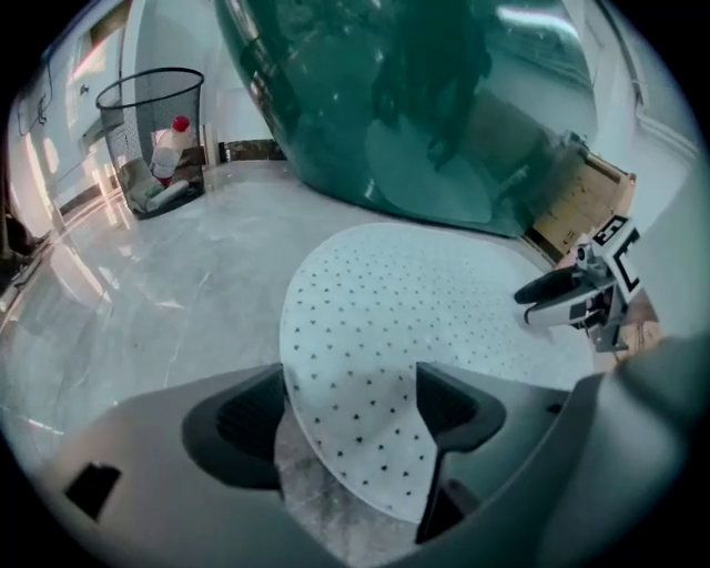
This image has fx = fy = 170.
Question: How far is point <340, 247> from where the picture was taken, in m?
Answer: Roughly 0.144m.

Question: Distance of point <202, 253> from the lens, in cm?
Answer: I'd say 16.5cm.

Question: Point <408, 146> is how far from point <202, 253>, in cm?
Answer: About 31.7cm.

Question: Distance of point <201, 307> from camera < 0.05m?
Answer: no

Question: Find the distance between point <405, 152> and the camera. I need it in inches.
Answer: It's roughly 8.2in from the lens.

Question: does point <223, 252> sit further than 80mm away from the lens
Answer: yes

